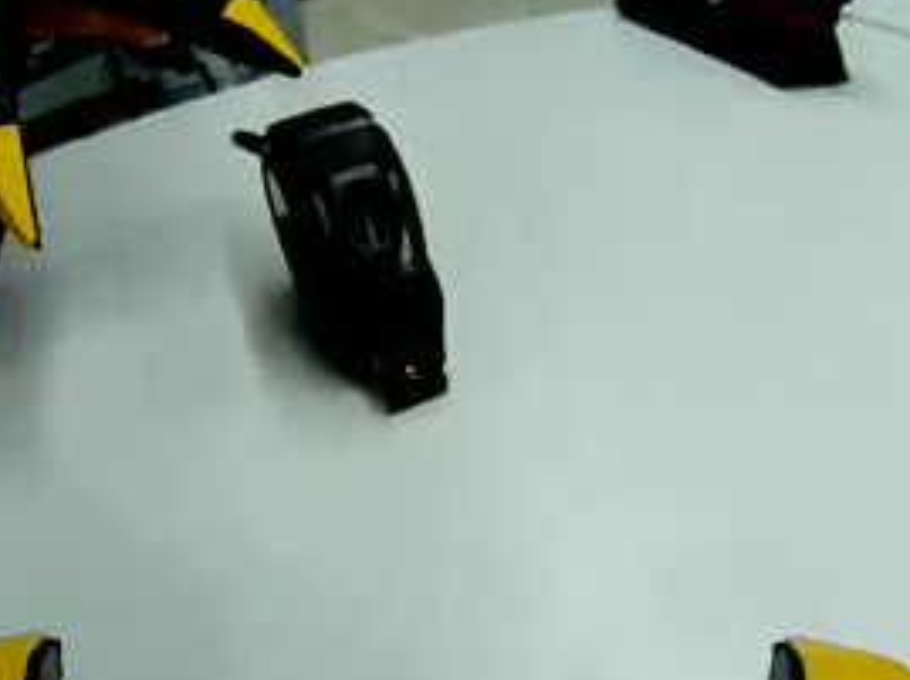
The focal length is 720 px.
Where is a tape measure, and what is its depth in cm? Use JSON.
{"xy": [356, 241], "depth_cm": 23.7}
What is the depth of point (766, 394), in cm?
23.4
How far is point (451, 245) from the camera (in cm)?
33.0
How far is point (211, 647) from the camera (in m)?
0.182
